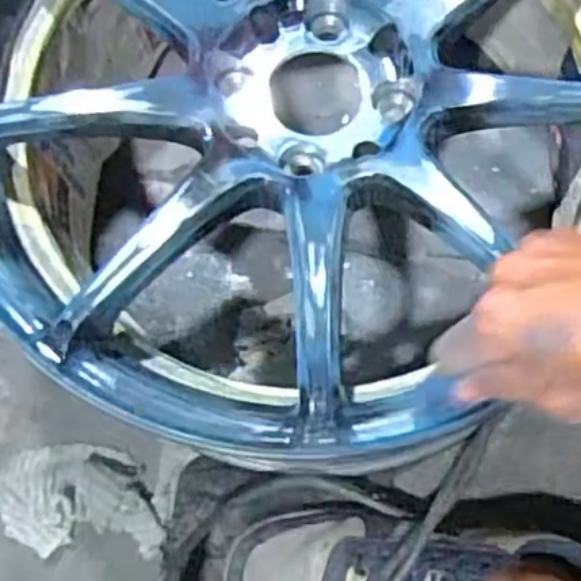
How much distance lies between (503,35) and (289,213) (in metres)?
0.281

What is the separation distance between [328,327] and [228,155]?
0.395 feet

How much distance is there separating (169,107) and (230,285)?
0.630 ft

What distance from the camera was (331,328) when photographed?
0.417 m

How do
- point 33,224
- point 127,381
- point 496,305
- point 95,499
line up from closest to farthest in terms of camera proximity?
point 496,305
point 127,381
point 33,224
point 95,499

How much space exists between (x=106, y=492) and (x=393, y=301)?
247 mm

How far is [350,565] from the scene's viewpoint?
21.10 inches

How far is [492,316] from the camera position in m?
0.341

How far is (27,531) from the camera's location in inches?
23.78

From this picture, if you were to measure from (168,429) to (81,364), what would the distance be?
0.190ft

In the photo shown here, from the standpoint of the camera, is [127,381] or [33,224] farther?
[33,224]

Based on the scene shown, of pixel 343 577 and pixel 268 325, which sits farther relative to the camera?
pixel 268 325

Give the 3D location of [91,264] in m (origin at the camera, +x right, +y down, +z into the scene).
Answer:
(-0.146, -0.021, 0.624)

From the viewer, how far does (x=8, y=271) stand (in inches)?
17.81

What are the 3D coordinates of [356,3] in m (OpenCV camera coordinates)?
(0.042, -0.180, 0.497)

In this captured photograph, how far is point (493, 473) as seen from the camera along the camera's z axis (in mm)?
593

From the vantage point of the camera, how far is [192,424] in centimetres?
41.8

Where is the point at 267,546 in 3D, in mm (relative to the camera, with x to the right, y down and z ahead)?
(-13, 166, 550)

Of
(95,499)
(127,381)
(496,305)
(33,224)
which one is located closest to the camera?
(496,305)

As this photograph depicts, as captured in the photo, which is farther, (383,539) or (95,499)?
(95,499)

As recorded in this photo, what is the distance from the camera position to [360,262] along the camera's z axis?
2.094ft

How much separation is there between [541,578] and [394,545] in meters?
0.095

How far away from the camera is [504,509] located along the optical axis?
595 millimetres
